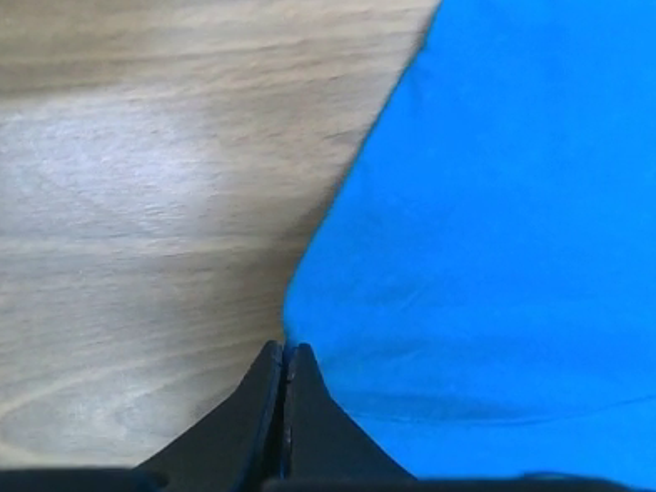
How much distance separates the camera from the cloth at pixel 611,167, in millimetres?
The camera is 190mm from the cloth at pixel 611,167.
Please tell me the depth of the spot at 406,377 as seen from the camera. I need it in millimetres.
Estimated at 192mm.
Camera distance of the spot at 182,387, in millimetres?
The spot at 182,387 sits about 188mm away.
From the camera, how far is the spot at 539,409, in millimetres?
About 201mm.
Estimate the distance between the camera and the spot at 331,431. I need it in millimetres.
The depth is 91mm.
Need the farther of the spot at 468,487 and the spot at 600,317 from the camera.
The spot at 600,317 is farther.
